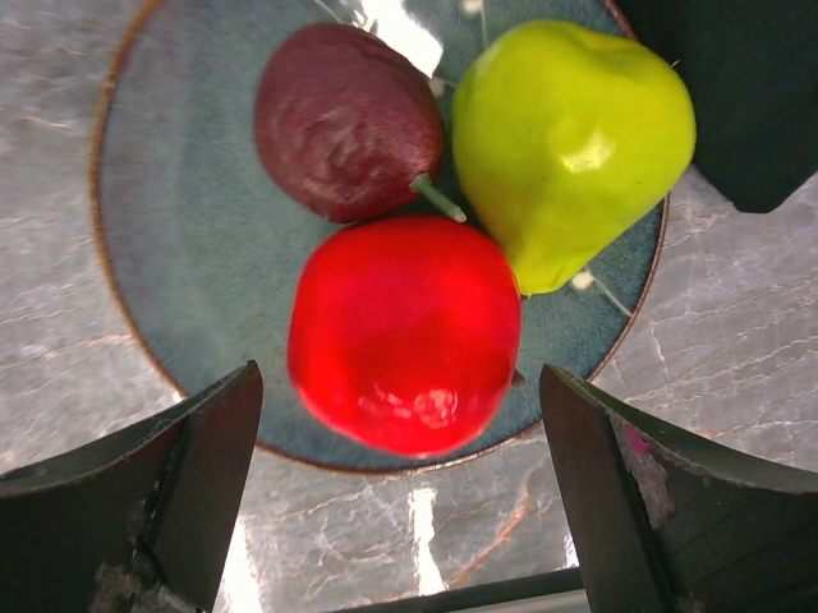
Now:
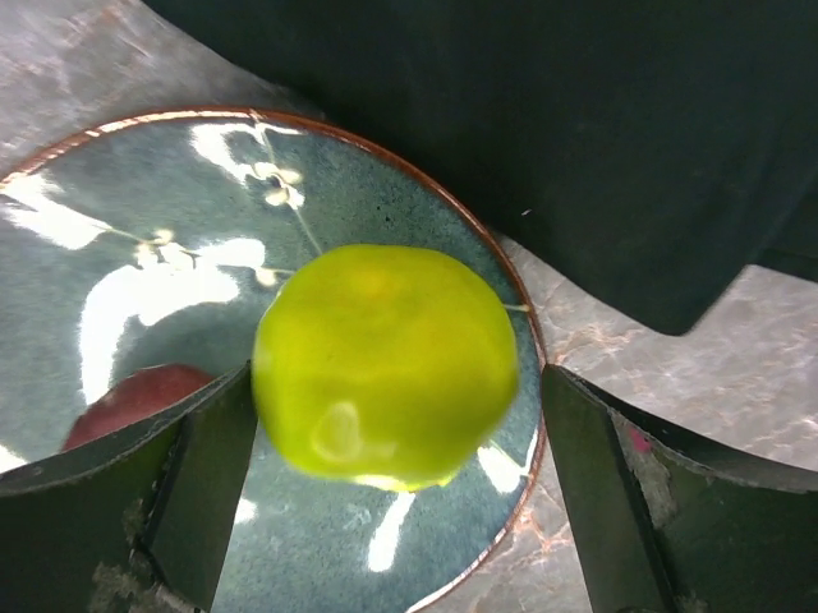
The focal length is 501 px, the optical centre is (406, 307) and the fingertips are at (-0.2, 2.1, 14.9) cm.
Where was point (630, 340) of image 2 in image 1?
[713, 223]
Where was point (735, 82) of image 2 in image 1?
out of view
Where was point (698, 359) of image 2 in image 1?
[762, 253]
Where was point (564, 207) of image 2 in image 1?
[707, 62]
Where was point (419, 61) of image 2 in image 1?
out of view
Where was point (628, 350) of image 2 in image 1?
[709, 233]
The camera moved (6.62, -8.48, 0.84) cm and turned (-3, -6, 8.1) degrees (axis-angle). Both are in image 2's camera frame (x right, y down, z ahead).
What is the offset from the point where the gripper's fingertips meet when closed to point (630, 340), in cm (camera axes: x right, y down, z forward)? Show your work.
Match in image 1: (713, 223)
Lens distortion: small
With the camera's turn undone = (713, 223) rotated by (3, 6, -8.1) degrees = (776, 138)
Disparity in y = 138 - 340 = -202 px
Pixels from centre = 138 - 307 = -169 px
Depth = (focal length * move down - pixels from centre * move ahead) / disparity = (501 * (-8.48) - (-169) * 0.84) / (-202) = (-4248.48 - (-141.96)) / (-202) = -4106.52 / (-202) = 20.3 cm
Right of the camera = (x - centre x) * depth / focal length = (630 - 406) * 20.3 / 501 = 9.1 cm
Down from the camera = (y - centre y) * depth / focal length = (340 - 307) * 20.3 / 501 = 1.3 cm
Offset = (right, down, depth) - fingertips = (9.1, 1.3, 20.3) - (-0.2, 2.1, 14.9) = (9.3, -0.8, 5.4) cm
Would the fingertips close on that exact spot? no
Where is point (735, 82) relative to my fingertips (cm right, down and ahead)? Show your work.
Match in image 1: out of view, so can't triangulate
Estimated depth ~ 14.7 cm
Right of the camera ~ 9.8 cm
Down from the camera ~ -6.7 cm
Offset = (right, down, depth) - fingertips = (9.8, -6.7, 14.7) - (-0.2, 2.1, 14.9) = (10.0, -8.8, -0.2) cm
Would the fingertips close on that exact spot? no
